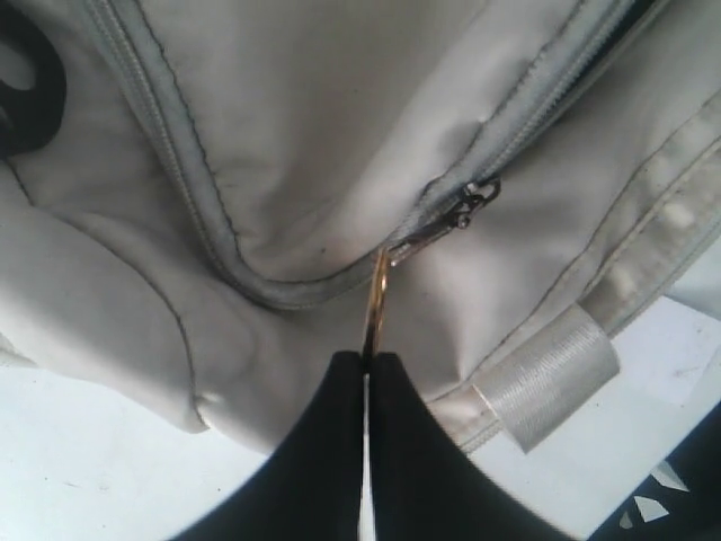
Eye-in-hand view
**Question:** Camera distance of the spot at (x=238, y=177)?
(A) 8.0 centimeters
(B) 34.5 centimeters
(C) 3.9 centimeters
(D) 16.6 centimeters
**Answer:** D

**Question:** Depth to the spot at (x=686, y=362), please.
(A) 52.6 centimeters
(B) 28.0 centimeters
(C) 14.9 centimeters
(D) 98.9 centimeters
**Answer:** B

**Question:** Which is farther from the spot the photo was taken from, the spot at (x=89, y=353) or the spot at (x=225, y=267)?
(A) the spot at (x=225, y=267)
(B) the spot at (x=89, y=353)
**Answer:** A

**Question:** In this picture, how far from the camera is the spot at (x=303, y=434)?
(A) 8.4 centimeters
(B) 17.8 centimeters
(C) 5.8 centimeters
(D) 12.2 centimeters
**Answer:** A

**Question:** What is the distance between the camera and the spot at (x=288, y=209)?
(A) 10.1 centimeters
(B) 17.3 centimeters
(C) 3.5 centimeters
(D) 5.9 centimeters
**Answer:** B

